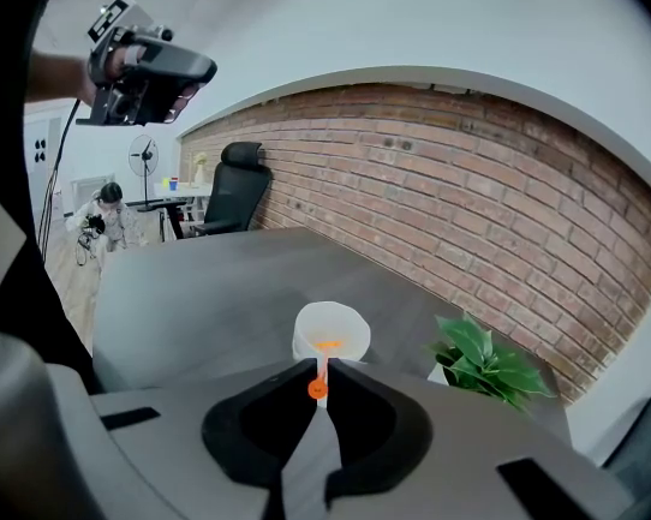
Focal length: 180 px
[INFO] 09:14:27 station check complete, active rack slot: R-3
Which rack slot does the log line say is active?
R-3
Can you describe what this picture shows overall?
A gripper with black jaws reaches over a grey table, where there is a white container and a leafy plant. A curved-looking brick wall runs along one side, with an office chair and a standing fan further back. A person is crouching in the background, and a hand at the upper left holds a dark device.
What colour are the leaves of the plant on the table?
The leaves are green.
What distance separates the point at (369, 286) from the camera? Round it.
Approximately 20 inches.
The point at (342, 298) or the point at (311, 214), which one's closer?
the point at (342, 298)
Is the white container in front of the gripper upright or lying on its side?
It is standing upright.
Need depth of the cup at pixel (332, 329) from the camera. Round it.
10 inches.
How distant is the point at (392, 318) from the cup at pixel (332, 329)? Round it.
It comes to 8 inches.
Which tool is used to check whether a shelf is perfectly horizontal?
A spirit level
